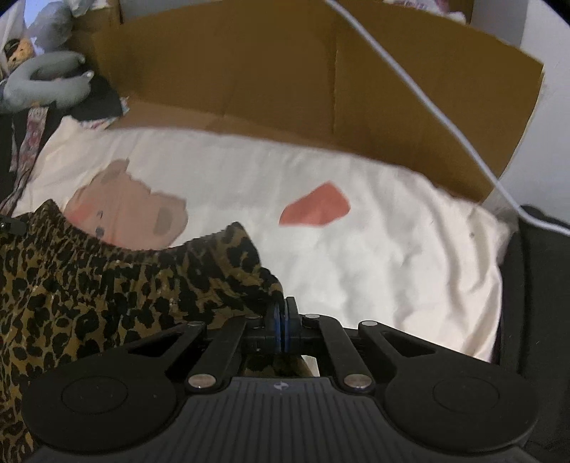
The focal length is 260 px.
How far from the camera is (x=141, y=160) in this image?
31.8cm

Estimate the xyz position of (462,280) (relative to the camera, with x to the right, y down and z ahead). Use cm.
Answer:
(16.0, 3.8, 19.4)

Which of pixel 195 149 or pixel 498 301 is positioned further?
pixel 195 149

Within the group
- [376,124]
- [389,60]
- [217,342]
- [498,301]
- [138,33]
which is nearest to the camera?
[217,342]

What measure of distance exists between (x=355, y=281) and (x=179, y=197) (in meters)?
0.200

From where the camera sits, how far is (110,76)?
19.56 inches

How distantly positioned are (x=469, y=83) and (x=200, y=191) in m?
0.319

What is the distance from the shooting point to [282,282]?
21.0 cm

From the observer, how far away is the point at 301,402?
0.048 m

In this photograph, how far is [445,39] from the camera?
0.170m

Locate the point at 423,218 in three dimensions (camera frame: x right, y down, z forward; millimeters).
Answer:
(139, -19, 234)

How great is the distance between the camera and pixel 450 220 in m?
0.230

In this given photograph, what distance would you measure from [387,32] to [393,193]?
181mm

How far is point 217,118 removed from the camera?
0.416 m

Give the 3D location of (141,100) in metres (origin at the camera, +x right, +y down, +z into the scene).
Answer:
(-0.337, -0.330, 0.510)

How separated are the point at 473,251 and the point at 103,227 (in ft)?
1.273

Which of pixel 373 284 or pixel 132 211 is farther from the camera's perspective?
pixel 132 211

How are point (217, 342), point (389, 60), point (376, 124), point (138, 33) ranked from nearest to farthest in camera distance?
point (217, 342) < point (389, 60) < point (376, 124) < point (138, 33)

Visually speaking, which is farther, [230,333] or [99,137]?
[99,137]

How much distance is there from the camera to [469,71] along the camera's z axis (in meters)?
0.179

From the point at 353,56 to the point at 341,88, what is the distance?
0.049 m

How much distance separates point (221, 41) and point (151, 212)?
294 mm

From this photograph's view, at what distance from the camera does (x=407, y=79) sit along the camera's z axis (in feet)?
0.752
